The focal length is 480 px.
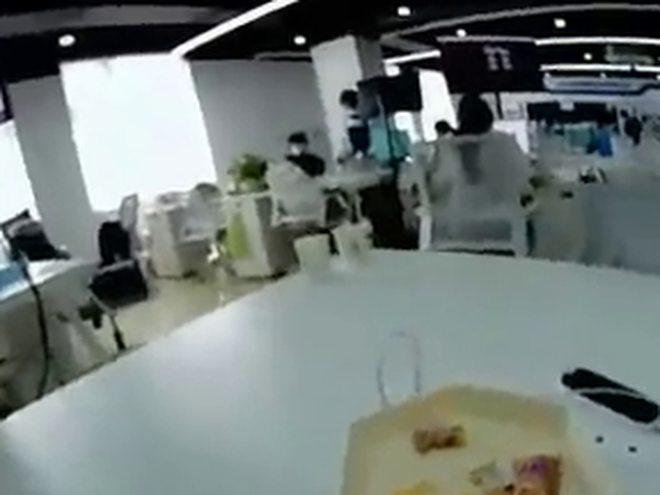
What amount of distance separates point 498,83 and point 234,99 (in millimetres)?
4147

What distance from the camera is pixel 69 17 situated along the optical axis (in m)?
3.503

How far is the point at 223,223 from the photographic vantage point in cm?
438.1

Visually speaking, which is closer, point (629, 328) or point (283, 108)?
point (629, 328)

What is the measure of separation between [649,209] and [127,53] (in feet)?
18.165

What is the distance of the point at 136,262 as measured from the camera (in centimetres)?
228.1

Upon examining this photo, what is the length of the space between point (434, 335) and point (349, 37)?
6.144 meters

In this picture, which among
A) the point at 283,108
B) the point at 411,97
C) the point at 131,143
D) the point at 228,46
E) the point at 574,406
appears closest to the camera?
the point at 574,406

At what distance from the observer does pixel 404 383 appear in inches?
20.32

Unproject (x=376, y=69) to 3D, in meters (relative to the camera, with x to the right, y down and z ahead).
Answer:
(0.667, -2.442, 6.287)

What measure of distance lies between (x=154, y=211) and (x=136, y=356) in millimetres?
4183

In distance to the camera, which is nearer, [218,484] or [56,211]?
[218,484]

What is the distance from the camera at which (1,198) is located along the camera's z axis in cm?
395.1

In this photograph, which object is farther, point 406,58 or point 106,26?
point 406,58

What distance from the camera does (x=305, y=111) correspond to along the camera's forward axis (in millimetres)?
6915

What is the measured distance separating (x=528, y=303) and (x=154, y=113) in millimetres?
5407

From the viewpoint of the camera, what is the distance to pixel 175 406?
0.531 m

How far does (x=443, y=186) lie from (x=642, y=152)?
4.584 meters

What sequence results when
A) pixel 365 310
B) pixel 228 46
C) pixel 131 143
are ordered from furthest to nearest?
1. pixel 228 46
2. pixel 131 143
3. pixel 365 310

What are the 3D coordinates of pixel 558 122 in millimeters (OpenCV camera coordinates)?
(3067, -1864, 5991)

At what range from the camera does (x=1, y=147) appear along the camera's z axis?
3960mm

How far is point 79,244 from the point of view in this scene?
15.068 feet

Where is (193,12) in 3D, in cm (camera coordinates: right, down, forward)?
(-127.3, -251.7, 448.8)
